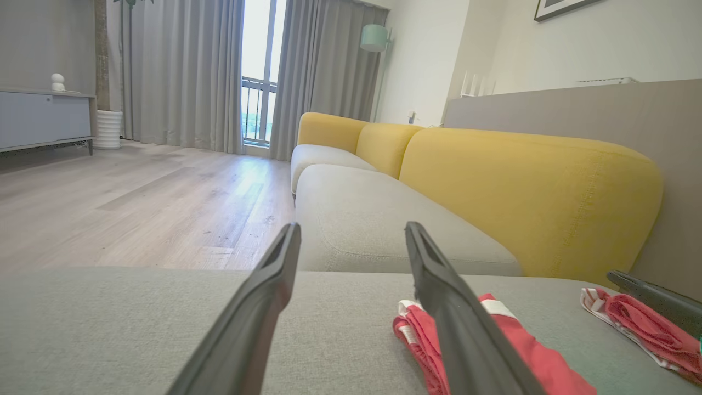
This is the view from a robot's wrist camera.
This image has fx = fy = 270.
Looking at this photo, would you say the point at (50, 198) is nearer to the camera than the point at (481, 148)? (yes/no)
No
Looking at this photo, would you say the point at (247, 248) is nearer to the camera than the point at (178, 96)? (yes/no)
Yes
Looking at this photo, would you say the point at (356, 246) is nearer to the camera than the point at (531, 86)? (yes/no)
Yes
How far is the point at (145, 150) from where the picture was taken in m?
Approx. 2.72 m
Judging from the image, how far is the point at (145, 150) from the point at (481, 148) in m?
Approx. 3.15 m
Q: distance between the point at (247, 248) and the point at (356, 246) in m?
Approx. 0.75 m
